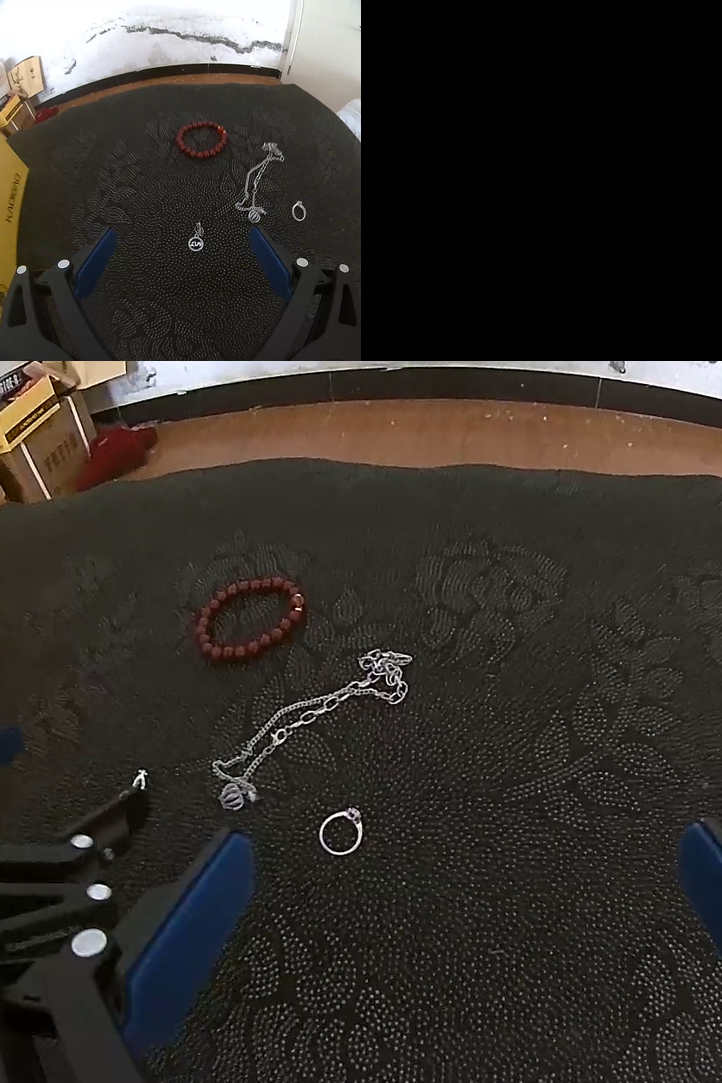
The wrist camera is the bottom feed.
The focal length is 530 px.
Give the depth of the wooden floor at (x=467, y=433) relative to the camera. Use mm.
That's 1189 mm.
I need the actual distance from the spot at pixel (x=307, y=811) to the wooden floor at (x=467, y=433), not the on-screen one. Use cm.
Around 127 cm.
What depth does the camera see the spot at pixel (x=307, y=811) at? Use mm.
It's 237 mm away.
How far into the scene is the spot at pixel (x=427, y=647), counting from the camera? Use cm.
It's about 28 cm away.
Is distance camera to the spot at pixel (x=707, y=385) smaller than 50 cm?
no
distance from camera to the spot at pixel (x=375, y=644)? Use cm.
Around 28 cm.
